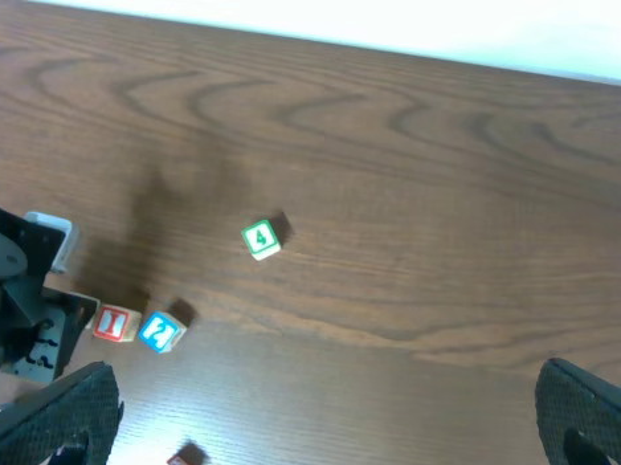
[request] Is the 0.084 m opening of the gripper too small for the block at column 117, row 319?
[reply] nope
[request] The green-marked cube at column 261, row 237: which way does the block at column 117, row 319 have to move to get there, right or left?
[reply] right
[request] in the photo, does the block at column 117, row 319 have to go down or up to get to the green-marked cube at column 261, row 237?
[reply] up
